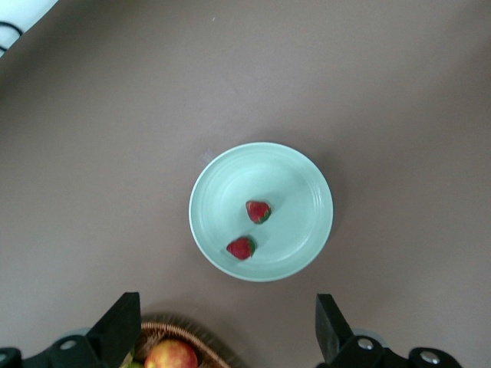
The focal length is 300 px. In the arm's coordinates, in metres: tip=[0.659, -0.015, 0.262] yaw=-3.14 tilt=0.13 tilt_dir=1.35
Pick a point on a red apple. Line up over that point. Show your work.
Red apple: at (171, 356)
Going straight down, the gripper lands at: (245, 192)
Gap right in the image ≈ -0.107 m
Gap up in the image ≈ -0.224 m
Image right, in the arm's axes = (cos(yaw), sin(yaw)) = (cos(-3.14), sin(-3.14)) = (-1.000, -0.002)
Image up, in the arm's axes = (-sin(yaw), cos(yaw)) = (0.002, -1.000)
Move = gap right * image right + gap up * image up = -0.107 * (-1.000, -0.002) + (-0.224) * (0.002, -1.000) = (0.107, 0.224) m
Target = tip + move = (0.659, -0.015) + (0.107, 0.224) = (0.766, 0.209) m
Distance to move = sqrt(0.107^2 + 0.224^2) = 0.248 m
Lined up already (within 0.02 m)? 0.248 >= 0.02, so no
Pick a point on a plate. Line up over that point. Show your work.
Plate: at (299, 185)
Going straight down, the gripper lands at: (245, 192)
Gap right in the image ≈ 0.076 m
Gap up in the image ≈ 0.010 m
Image right, in the arm's axes = (cos(yaw), sin(yaw)) = (cos(-3.14), sin(-3.14)) = (-1.000, -0.002)
Image up, in the arm's axes = (-sin(yaw), cos(yaw)) = (0.002, -1.000)
Move = gap right * image right + gap up * image up = 0.076 * (-1.000, -0.002) + 0.010 * (0.002, -1.000) = (-0.076, -0.010) m
Target = tip + move = (0.659, -0.015) + (-0.076, -0.010) = (0.583, -0.025) m
Distance to move = sqrt((-0.076)^2 + (-0.010)^2) = 0.077 m
Lined up already (within 0.02 m)? 0.077 >= 0.02, so no
